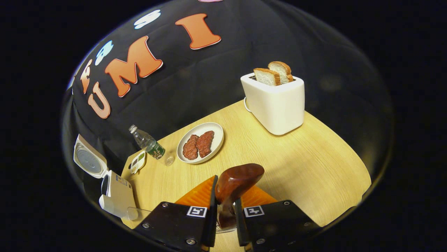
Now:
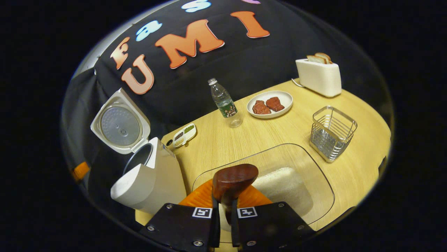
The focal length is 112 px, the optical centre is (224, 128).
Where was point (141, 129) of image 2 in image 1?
[100, 164]
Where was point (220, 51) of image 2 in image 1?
[160, 73]
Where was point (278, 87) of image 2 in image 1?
[225, 112]
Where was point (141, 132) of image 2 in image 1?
[101, 166]
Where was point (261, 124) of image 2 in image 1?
[185, 168]
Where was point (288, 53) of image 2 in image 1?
[246, 61]
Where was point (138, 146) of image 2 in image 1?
[103, 174]
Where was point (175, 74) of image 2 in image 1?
[125, 101]
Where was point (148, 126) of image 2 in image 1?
[104, 162]
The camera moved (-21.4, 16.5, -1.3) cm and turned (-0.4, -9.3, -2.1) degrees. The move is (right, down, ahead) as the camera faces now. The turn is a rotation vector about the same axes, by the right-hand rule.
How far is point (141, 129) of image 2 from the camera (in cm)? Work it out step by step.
In image 1: (100, 164)
Lens distortion: too large to triangulate
Depth ≈ 32.7 cm
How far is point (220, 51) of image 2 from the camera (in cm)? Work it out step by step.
In image 1: (160, 73)
Lens distortion: too large to triangulate
Depth ≈ 49.5 cm
